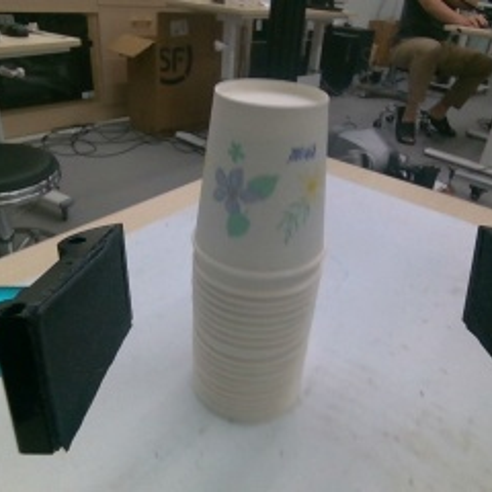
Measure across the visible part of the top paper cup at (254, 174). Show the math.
Physical size ≈ 5.7 cm
Opposite edges: (204, 172), (324, 177)
Size in pixels = √((324 − 204)² + (177 − 172)²) = 120 px
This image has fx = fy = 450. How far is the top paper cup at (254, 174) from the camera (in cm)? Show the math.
Distance = focal length × physical size ÷ size in pixels = 450 × 5.7 ÷ 120 = 21.4 cm
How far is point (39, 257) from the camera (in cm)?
41.0
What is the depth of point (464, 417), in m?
0.288
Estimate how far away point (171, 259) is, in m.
0.415
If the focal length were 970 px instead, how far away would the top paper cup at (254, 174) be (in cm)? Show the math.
Distance = focal length × physical size ÷ size in pixels = 970 × 5.7 ÷ 120 = 46.1 cm
